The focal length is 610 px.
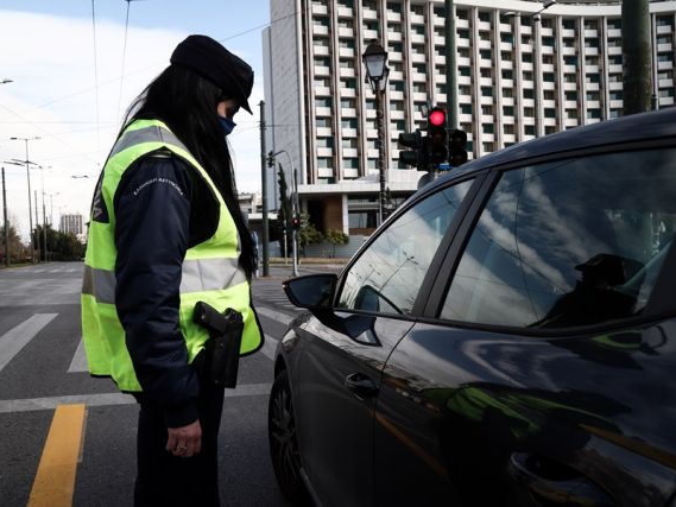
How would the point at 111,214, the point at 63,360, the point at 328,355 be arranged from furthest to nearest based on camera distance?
the point at 63,360 > the point at 328,355 > the point at 111,214

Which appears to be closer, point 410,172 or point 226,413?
point 226,413

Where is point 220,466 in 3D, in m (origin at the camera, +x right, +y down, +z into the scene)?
(-0.65, 1.17, 3.33)

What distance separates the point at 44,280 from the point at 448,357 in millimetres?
25334

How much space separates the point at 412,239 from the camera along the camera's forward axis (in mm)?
1984

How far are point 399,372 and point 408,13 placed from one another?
72.2 meters

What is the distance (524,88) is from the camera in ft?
242

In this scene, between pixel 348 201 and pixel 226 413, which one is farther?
pixel 348 201

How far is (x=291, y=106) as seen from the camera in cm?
6788

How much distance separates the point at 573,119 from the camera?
75.5 m

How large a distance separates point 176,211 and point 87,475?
222 cm

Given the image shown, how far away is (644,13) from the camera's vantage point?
190 inches

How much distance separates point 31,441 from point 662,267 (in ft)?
12.8

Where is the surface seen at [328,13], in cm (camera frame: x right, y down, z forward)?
(-102, -2590, 6538)

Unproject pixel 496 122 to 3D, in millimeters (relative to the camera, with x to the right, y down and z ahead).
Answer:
(18848, -15586, 72232)

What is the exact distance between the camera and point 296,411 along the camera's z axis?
254 centimetres

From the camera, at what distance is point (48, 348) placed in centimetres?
732

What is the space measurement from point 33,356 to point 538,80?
249ft

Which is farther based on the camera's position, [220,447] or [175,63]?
[220,447]

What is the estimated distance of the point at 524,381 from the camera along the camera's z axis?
43.9 inches

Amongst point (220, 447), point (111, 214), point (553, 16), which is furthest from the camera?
point (553, 16)

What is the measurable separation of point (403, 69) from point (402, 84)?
1766mm

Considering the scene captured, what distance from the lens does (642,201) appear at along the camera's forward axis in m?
1.14
